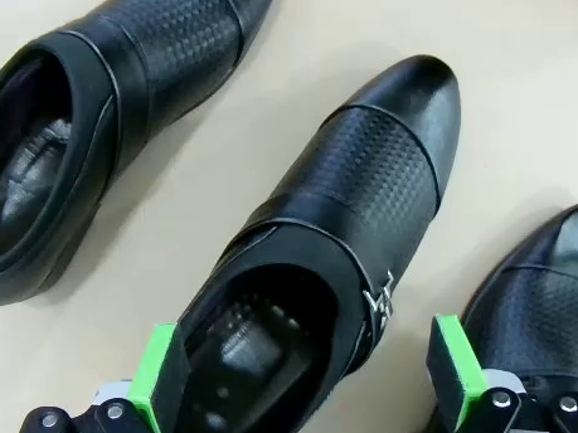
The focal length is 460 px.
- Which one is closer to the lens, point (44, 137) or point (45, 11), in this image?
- point (44, 137)
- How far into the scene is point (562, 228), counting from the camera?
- 26.6 centimeters
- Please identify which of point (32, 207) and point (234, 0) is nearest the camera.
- point (32, 207)
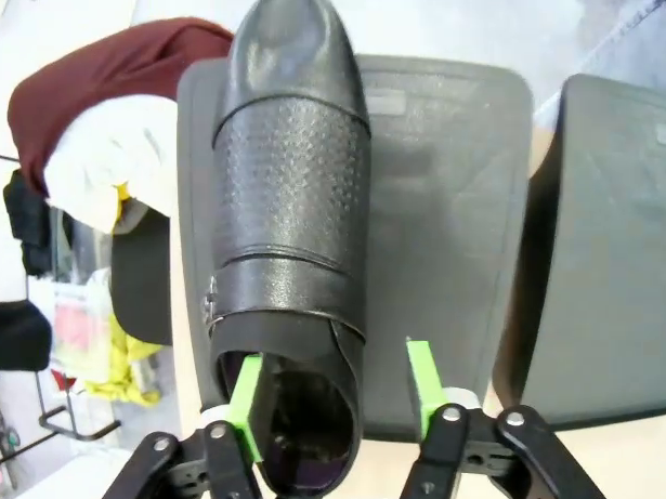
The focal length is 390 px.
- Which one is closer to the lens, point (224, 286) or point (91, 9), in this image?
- point (224, 286)
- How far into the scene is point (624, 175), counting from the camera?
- 19.7 centimeters
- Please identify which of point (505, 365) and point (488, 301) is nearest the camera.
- point (488, 301)
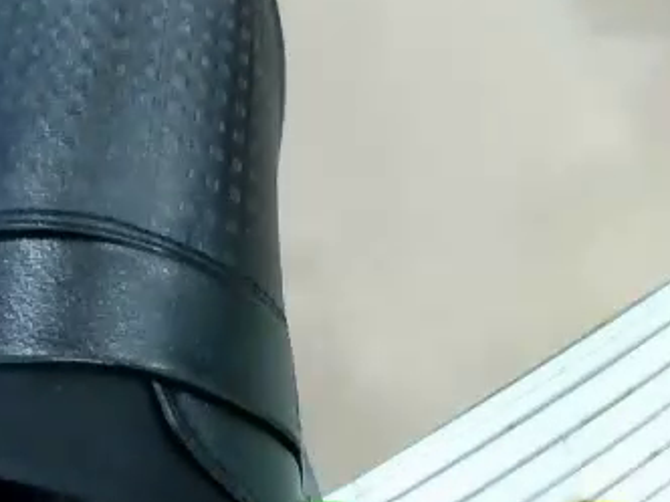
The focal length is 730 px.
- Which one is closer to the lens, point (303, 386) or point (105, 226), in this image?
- point (105, 226)
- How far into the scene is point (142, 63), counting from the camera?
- 11.9 centimeters
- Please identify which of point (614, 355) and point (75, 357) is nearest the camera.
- point (75, 357)
